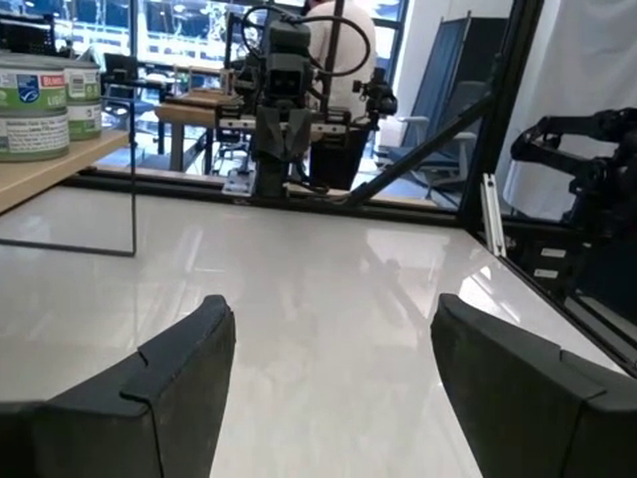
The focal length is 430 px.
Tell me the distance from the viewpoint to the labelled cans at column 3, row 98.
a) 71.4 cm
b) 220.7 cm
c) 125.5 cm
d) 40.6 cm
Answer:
d) 40.6 cm
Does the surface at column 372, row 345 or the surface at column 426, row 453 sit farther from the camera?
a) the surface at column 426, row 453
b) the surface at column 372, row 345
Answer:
b) the surface at column 372, row 345
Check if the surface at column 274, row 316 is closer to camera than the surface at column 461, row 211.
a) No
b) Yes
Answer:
b) Yes
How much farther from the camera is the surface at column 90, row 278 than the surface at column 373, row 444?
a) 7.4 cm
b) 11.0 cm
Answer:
b) 11.0 cm
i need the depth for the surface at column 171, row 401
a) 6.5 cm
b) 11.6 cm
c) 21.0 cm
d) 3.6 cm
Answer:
a) 6.5 cm
